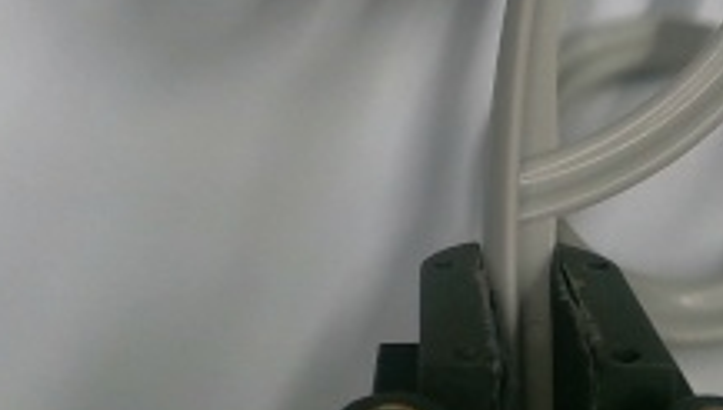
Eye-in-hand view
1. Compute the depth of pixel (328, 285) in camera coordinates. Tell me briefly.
The range from the camera to pixel (328, 285) is 13.5 cm.
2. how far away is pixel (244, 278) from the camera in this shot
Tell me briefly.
Measured from the camera, pixel (244, 278) is 13.7 cm away.
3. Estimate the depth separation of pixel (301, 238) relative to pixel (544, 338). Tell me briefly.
With pixel (544, 338) set to zero depth, pixel (301, 238) sits at 4.9 cm.
